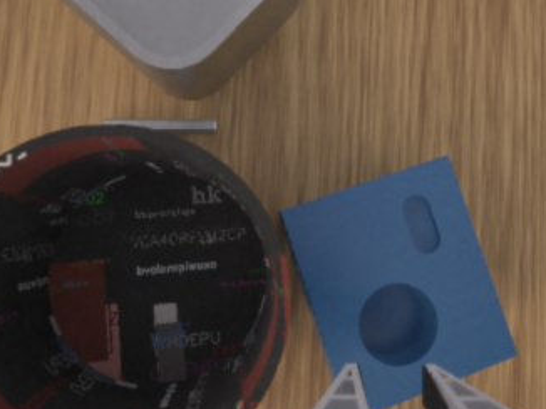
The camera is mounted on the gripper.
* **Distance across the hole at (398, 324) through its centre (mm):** 32
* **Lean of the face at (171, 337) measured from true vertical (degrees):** 90
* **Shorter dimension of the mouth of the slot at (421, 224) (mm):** 12
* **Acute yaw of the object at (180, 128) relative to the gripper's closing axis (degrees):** 2
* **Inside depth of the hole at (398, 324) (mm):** 16
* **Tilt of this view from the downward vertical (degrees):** 2
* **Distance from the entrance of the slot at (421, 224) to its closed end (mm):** 4
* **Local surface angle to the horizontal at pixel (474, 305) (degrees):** 0
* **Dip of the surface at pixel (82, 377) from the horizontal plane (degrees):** 87
